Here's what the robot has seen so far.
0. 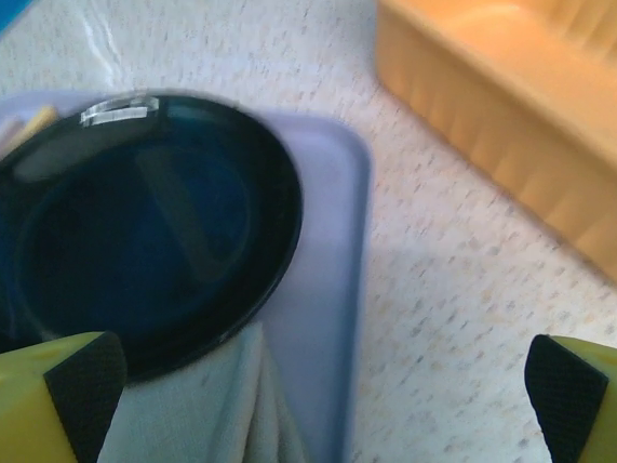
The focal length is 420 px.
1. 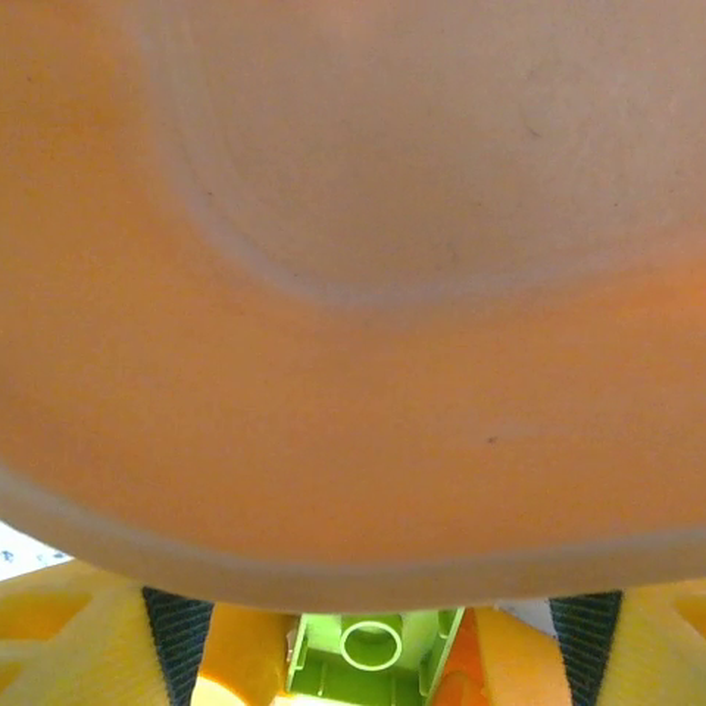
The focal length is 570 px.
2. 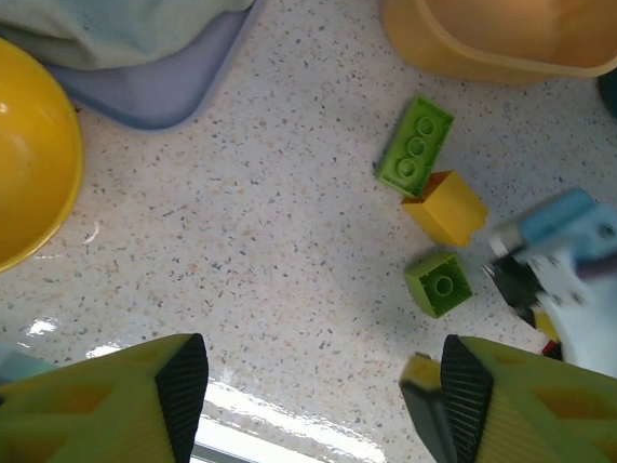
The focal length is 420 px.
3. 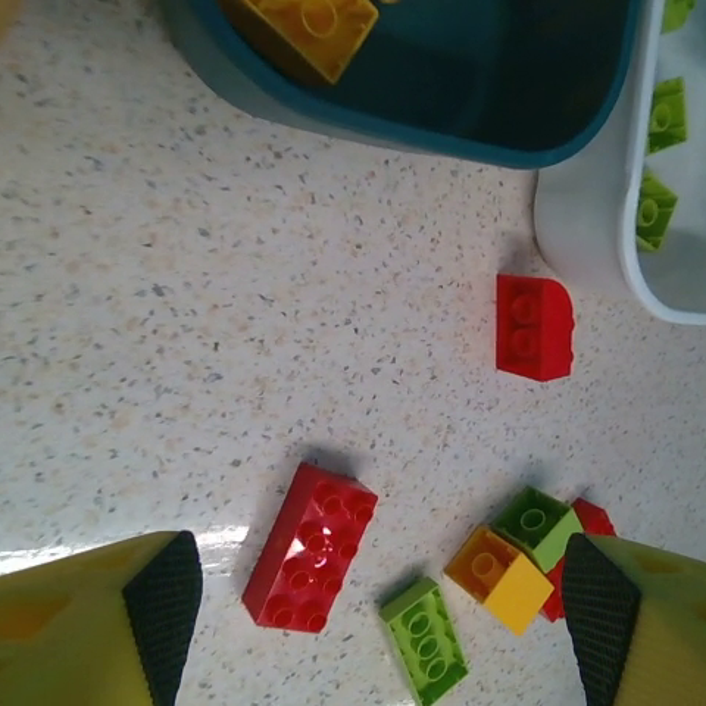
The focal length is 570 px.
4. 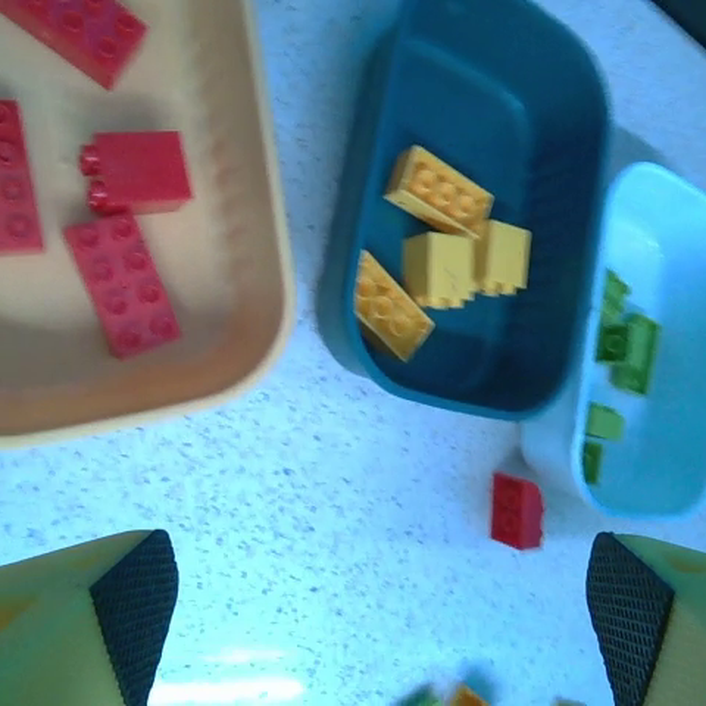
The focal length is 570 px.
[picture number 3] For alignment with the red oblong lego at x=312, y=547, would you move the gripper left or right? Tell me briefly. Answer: Confirmed: left.
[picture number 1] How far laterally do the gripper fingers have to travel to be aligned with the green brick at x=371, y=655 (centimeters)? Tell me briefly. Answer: I'd say 0.2 cm left.
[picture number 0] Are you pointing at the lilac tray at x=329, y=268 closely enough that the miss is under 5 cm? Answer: Yes.
